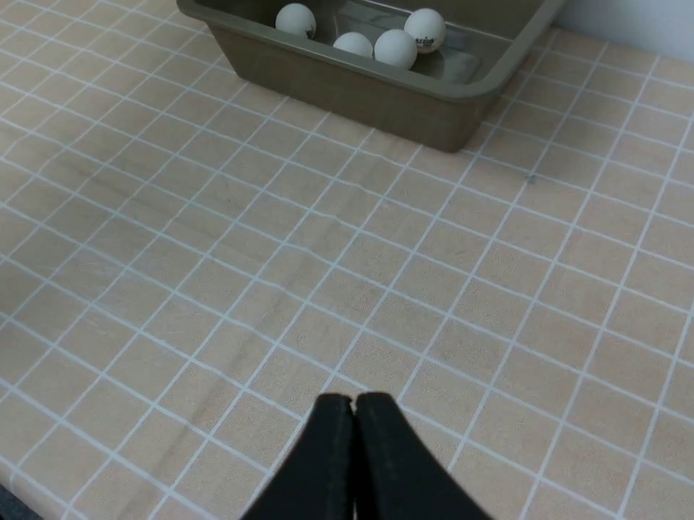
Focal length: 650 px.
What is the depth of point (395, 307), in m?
0.476
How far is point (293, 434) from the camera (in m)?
0.425
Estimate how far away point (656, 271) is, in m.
0.475
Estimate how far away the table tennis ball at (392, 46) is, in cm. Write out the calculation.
Real size ≈ 3.9 cm
Edge pixels: (376, 41), (416, 54)
Size in the image = √((416 − 376)² + (54 − 41)²) = 42 px
Distance = focal length × real size / size in the image = 650 × 3.9 / 42 = 60.4 cm
